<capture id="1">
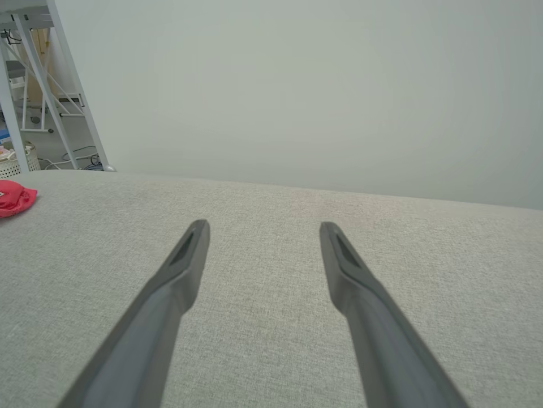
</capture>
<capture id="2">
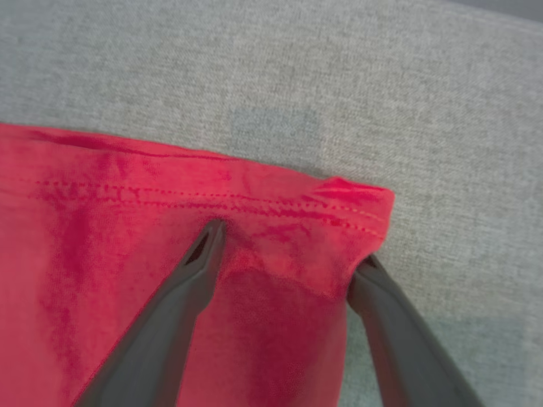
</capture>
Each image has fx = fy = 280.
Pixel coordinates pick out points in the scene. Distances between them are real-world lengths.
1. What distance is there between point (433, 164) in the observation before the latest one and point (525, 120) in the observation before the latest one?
About 16.7 cm
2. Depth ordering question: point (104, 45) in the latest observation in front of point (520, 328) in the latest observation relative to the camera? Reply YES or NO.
NO
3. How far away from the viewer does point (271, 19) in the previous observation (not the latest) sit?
About 52.6 cm
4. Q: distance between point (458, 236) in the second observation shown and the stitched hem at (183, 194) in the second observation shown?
About 10.6 cm
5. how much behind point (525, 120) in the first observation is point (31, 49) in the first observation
About 59.8 cm
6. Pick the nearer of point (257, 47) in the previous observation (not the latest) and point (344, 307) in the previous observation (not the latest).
Point (344, 307) in the previous observation (not the latest)
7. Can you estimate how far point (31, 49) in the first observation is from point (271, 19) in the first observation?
About 126.1 cm
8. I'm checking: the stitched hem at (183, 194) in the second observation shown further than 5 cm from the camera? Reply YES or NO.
YES
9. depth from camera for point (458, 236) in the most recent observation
About 9.7 cm
